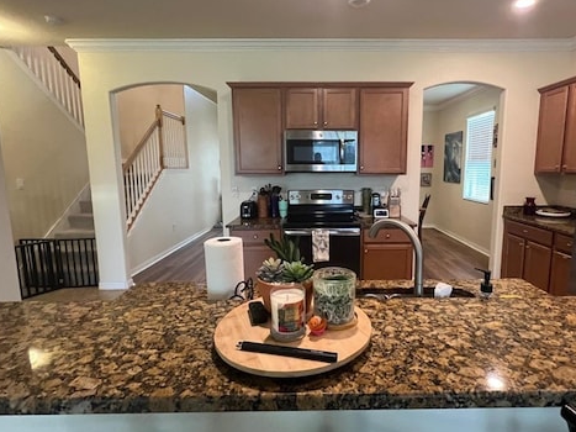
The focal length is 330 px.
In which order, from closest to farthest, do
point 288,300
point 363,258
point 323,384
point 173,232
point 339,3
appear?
point 323,384, point 288,300, point 339,3, point 363,258, point 173,232

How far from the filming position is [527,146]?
3540 millimetres

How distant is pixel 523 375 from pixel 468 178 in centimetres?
561

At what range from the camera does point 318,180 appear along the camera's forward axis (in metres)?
3.86

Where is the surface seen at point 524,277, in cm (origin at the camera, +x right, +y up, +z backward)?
(245, -63, -321)

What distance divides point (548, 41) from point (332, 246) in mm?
3233

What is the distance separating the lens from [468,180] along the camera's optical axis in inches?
218

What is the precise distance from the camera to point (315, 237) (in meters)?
3.27

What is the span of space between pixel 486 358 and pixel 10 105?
6.09 meters

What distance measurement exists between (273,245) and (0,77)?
5.55m

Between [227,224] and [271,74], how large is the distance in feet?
5.64

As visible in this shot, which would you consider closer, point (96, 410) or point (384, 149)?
point (96, 410)

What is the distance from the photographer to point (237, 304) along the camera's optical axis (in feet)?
3.86

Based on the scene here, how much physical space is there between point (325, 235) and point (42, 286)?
136 inches

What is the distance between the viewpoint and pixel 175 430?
0.91 meters

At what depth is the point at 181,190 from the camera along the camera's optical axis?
636 cm

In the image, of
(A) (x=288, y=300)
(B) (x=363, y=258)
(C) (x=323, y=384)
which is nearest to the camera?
(C) (x=323, y=384)

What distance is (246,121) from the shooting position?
353 cm

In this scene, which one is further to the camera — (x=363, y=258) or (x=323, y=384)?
(x=363, y=258)

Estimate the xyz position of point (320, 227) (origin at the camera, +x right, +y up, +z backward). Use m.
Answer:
(0.34, -0.12, -3.32)

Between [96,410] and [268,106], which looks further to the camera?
[268,106]

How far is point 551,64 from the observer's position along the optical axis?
3.37m

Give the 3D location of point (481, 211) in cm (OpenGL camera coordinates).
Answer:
(315, 7, -508)
